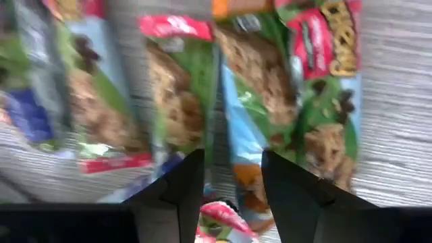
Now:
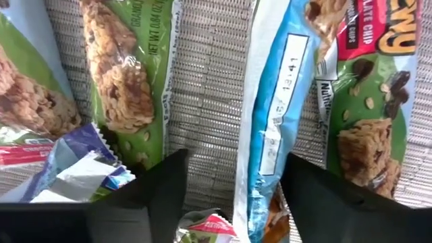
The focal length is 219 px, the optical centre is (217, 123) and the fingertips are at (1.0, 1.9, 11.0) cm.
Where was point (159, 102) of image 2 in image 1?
[207, 121]
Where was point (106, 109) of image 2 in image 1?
[168, 128]
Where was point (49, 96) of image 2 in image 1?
[124, 122]
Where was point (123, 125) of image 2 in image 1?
[181, 139]
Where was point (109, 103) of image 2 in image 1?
[170, 124]
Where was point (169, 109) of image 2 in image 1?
[214, 124]
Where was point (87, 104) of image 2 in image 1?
[150, 125]
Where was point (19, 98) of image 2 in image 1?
[105, 124]
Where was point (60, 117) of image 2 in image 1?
[130, 136]
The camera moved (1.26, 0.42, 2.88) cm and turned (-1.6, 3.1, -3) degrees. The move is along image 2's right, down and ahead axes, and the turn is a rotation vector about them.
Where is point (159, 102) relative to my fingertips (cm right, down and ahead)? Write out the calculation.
Same point in image 1: (207, 121)
Lens distortion: small
With the camera's turn undone = (207, 121) rotated by (1.6, -3.1, 3) degrees = (195, 114)
Shift in x = 195 − 159 = 36 px
Pixels from centre = 195 − 217 = -22 px
Depth = (focal length × move right − pixels from centre × move ahead) / shift = (219 × 1.26 − (-22) × 2.88) / 36 = (275.94 − (-63.36)) / 36 = 339.3 / 36 = 9.4 cm
Right of the camera = (x − centre x) × depth / focal length = (159 − 217) × 9.4 / 219 = -2.5 cm
Down from the camera = (y − centre y) × depth / focal length = (102 − 123) × 9.4 / 219 = -0.9 cm
From the fingertips = (right, down, depth) − fingertips = (-2.5, -0.9, 9.4) − (1.0, 1.9, 11.0) = (-3.5, -2.8, -1.6) cm
Between the fingers? no
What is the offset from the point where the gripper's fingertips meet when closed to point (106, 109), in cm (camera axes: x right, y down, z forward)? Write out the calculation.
Same point in image 1: (168, 128)
Lens distortion: small
With the camera's turn undone = (168, 128) rotated by (1.6, -3.1, 3) degrees = (155, 119)
Shift in x = 155 − 106 = 49 px
Pixels from centre = 155 − 217 = -62 px
Depth = (focal length × move right − pixels from centre × move ahead) / shift = (219 × 1.26 − (-62) × 2.88) / 49 = (275.94 − (-178.56)) / 49 = 454.5 / 49 = 9.3 cm
Right of the camera = (x − centre x) × depth / focal length = (106 − 217) × 9.3 / 219 = -4.7 cm
Down from the camera = (y − centre y) × depth / focal length = (109 − 123) × 9.3 / 219 = -0.6 cm
From the fingertips = (right, down, depth) − fingertips = (-4.7, -0.6, 9.3) − (1.0, 1.9, 11.0) = (-5.7, -2.5, -1.7) cm
Between the fingers? no
